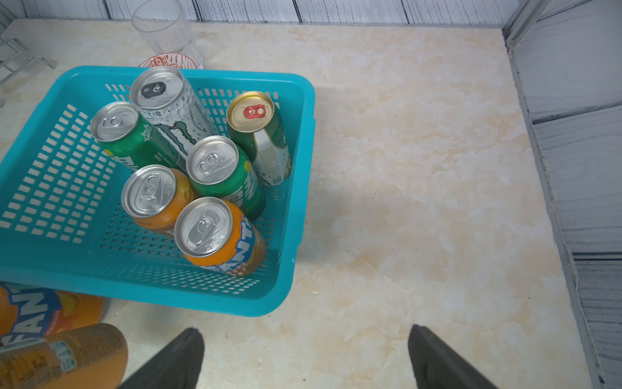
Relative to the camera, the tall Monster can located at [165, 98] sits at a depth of 20.9 cm.
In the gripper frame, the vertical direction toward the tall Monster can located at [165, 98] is up.
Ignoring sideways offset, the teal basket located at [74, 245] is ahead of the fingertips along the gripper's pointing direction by 17.7 cm.
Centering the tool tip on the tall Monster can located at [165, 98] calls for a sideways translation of 13.8 cm left.
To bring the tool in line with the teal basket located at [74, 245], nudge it left.
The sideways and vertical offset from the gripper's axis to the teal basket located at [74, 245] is 31.8 cm left and 8.9 cm down.
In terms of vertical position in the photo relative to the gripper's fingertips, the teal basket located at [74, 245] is further up.
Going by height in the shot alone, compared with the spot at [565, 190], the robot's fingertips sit lower.
